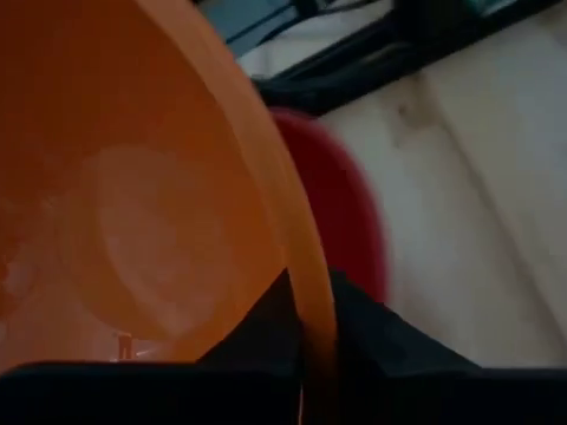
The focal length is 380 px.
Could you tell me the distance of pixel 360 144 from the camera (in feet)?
1.106

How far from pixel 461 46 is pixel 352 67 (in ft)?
0.310

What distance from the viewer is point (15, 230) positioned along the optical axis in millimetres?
145

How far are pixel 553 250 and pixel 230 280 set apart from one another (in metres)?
0.197

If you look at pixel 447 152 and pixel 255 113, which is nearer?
pixel 255 113

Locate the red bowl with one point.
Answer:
[347,218]

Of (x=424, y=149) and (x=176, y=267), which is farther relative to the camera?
(x=424, y=149)

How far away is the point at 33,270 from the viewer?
146mm

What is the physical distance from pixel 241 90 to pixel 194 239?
74 mm

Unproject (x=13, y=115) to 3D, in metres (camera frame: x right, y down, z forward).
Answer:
(-0.095, -0.034, 0.131)

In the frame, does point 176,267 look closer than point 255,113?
No

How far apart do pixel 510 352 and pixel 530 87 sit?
0.191 metres

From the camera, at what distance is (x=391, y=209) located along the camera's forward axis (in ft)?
0.951

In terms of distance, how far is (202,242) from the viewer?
0.432 ft

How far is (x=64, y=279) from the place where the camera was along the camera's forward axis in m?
0.147

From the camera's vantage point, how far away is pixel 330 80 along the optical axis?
370mm

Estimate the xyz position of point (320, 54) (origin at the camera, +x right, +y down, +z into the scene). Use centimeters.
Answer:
(3.8, -16.1, 39.3)

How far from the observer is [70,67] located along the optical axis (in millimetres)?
119
